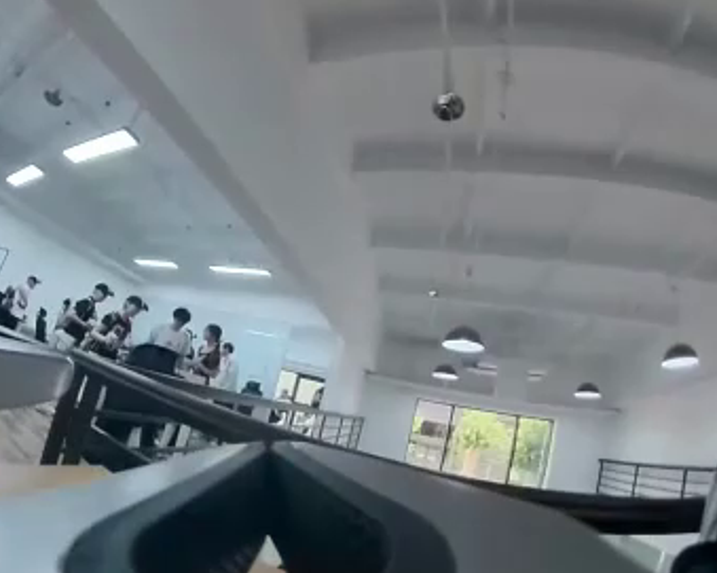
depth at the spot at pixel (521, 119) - 9 feet
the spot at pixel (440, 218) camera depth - 14 feet
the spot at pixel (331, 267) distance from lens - 11 feet
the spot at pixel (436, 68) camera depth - 8 feet
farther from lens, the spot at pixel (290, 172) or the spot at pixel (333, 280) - the spot at pixel (333, 280)
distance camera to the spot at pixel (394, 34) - 7 feet
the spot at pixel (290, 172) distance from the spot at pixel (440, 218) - 8 feet
